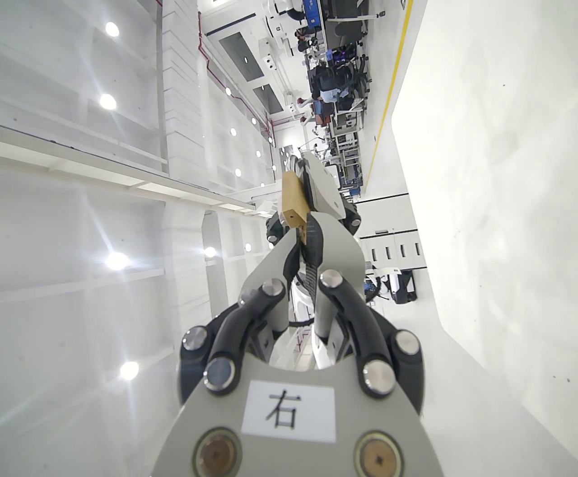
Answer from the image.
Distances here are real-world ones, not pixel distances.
Q: how far is it the spot at pixel (123, 166) to the spot at pixel (217, 50)
A: 4.07m
Q: How far from the spot at pixel (73, 79) is the spot at pixel (157, 347)?
A: 3.53m
Q: distance camera the spot at pixel (190, 198)
A: 3.28m
Q: When you look at this picture and think about how far things are from the camera, which would you say is nearer, the spot at pixel (157, 347) or the spot at pixel (132, 386)?
A: the spot at pixel (132, 386)
Q: Checking: how far is the spot at pixel (179, 10) from my camera right now?
A: 3.44m
Q: Tell me if the spot at pixel (217, 50) is beyond 3m from the camera. (Y/N)
A: Y
